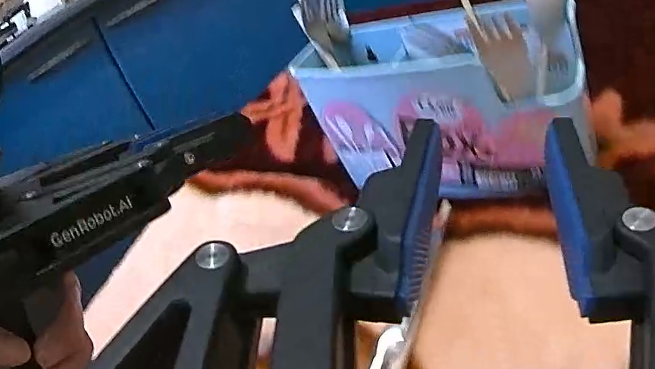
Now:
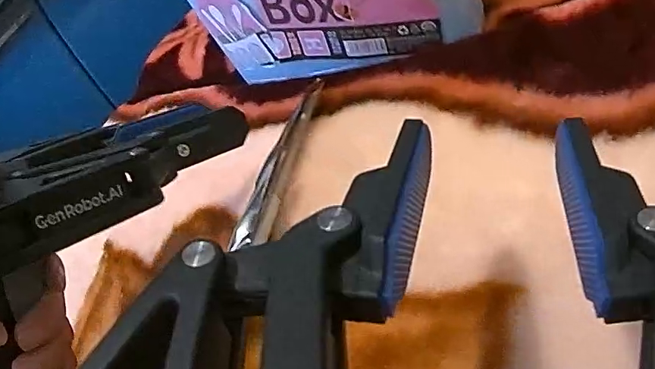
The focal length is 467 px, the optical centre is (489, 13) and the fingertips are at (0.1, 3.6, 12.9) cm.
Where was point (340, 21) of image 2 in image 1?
[479, 158]
